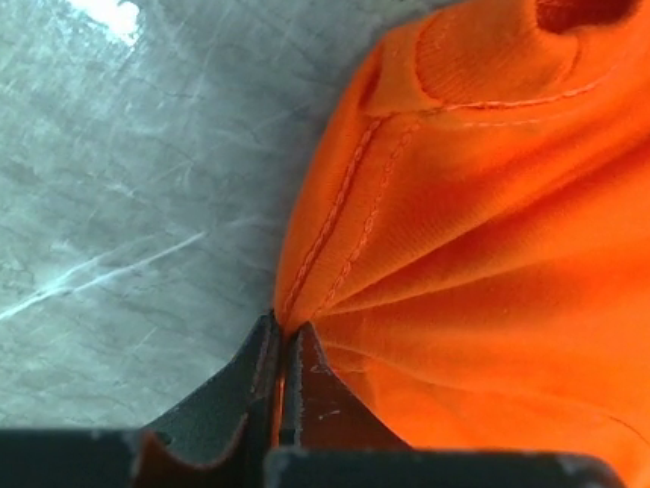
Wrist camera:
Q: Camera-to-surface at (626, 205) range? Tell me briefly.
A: That's 14.0 cm.
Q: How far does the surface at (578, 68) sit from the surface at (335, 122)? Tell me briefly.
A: Just about 4.8 cm.
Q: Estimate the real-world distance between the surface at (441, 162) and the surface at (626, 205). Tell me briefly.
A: Approximately 4.7 cm.
